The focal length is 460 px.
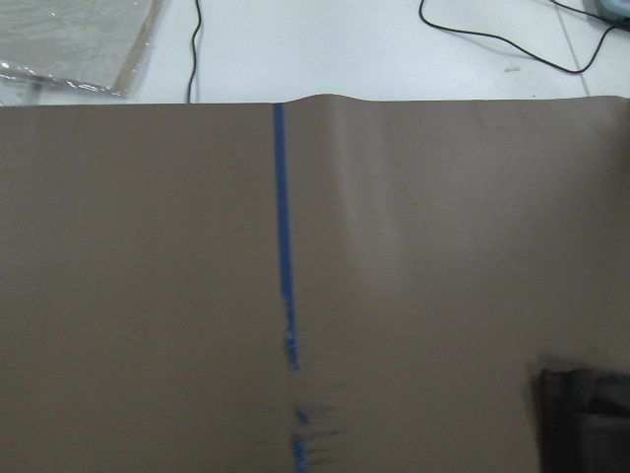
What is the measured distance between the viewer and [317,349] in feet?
1.199

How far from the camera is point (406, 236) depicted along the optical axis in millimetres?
406

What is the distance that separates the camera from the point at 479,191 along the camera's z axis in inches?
16.77

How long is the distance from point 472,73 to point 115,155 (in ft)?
1.520

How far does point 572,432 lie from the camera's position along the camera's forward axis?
34.5 centimetres

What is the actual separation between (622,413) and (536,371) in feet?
0.225

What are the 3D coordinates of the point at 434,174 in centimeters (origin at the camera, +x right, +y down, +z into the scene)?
(11.2, -6.0, 43.1)

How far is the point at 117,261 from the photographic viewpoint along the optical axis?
1.275 ft

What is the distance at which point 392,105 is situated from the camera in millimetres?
459

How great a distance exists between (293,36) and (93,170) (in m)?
0.350

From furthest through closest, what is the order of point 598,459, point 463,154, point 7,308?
point 463,154 > point 7,308 > point 598,459

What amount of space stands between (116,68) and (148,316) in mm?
371

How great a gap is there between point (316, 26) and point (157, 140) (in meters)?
0.328

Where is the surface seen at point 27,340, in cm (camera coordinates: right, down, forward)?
(-22.8, 8.0, 36.1)

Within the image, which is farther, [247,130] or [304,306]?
[247,130]

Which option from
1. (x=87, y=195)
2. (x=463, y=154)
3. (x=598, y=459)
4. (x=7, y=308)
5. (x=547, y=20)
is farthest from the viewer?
(x=547, y=20)

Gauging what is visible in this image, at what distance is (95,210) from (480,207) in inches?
13.64

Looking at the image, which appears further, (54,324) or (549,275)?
(549,275)

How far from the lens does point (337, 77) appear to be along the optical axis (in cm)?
60.8

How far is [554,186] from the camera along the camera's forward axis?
0.430m

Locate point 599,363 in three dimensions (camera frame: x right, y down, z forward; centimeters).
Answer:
(22.9, 10.0, 36.8)

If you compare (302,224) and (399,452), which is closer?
(399,452)

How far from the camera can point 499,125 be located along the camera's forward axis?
17.91 inches
